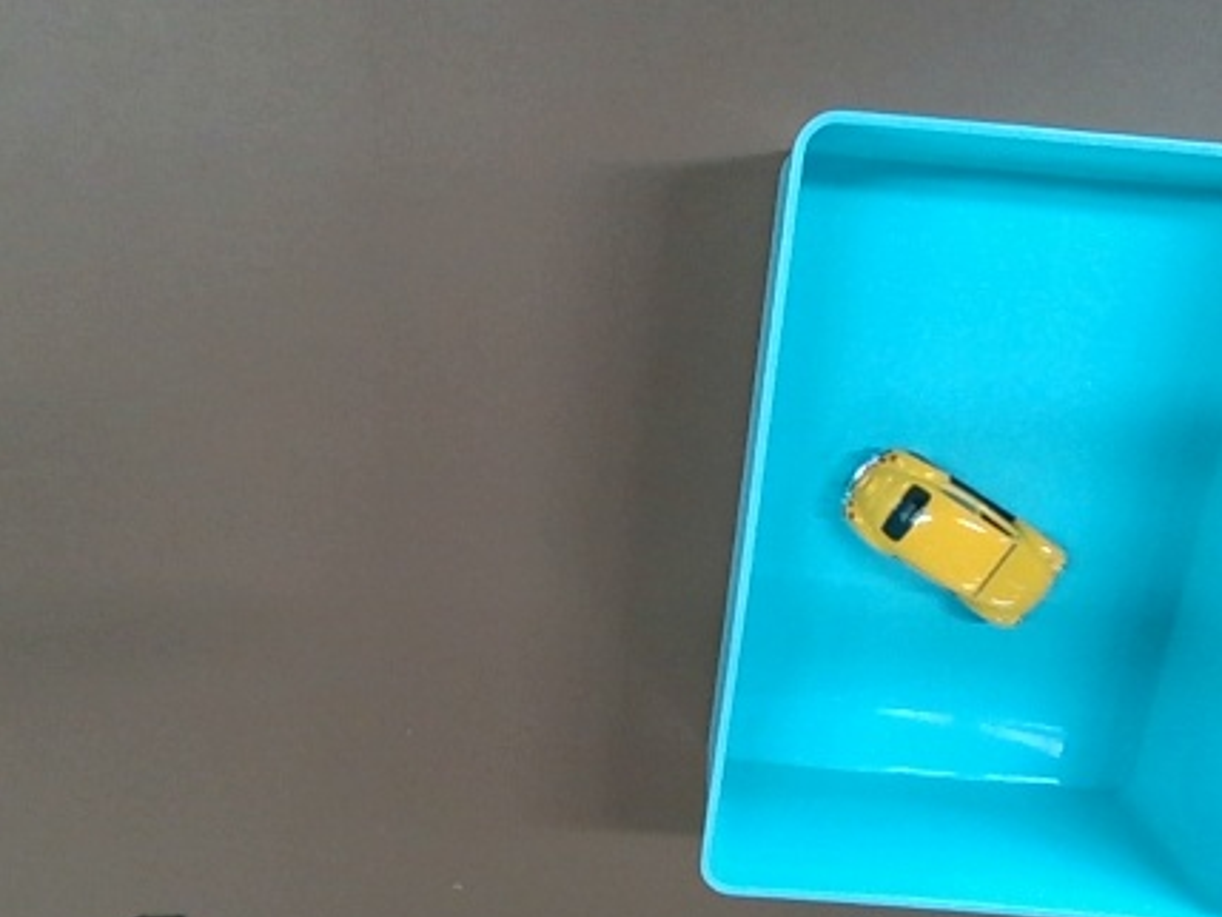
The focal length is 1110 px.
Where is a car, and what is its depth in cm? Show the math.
Location: (955, 533)
Edges: (855, 474), (1044, 597)
Size in pixels = sqrt((1044 - 855)^2 + (597 - 474)^2) = 225 px
True size: about 10.3 cm
Distance from the camera = focal length * true size / size in pixels = 1110 * 10.3 / 225 = 50.8 cm
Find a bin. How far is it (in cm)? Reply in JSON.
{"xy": [932, 832], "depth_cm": 51.0}
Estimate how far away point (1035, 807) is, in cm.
53.9
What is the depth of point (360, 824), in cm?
58.5
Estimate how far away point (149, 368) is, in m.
0.511
